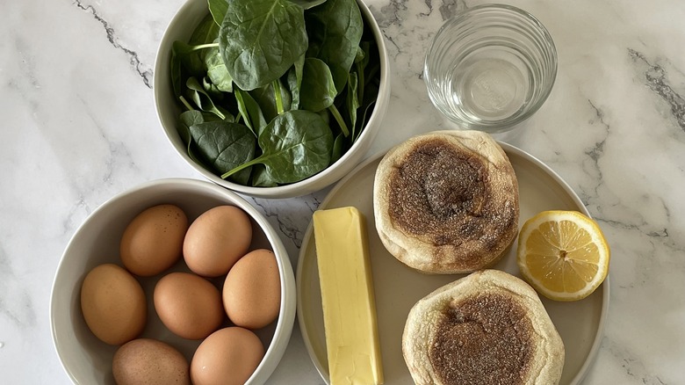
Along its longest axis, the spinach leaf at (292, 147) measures 72 mm.
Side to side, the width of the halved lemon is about 55 mm.
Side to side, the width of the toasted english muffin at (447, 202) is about 90 mm.
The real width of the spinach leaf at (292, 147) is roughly 42 mm.
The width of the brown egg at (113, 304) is 41 mm.
